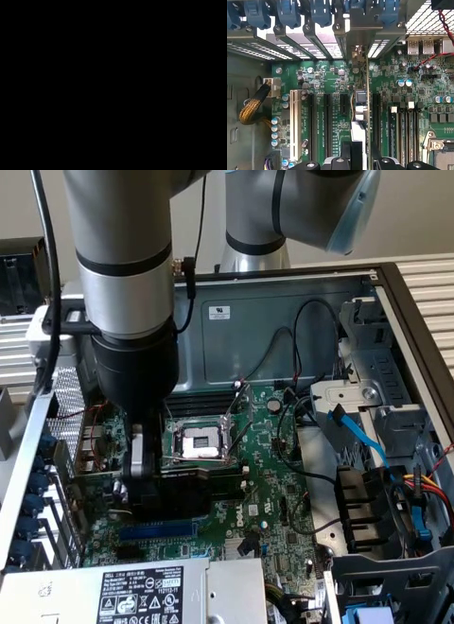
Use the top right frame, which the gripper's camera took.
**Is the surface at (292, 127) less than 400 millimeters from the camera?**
yes

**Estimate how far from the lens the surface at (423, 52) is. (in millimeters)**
Its depth is about 202 millimeters.

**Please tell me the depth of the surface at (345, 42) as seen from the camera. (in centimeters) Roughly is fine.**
The surface at (345, 42) sits about 14 centimeters away.

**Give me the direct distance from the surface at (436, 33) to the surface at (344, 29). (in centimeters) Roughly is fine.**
Roughly 12 centimeters.

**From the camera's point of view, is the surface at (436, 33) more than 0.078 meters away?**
yes

